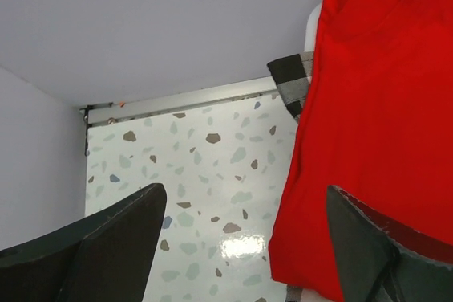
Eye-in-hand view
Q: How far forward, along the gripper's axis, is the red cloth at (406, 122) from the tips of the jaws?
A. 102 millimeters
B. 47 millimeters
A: A
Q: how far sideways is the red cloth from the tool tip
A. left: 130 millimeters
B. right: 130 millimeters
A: B
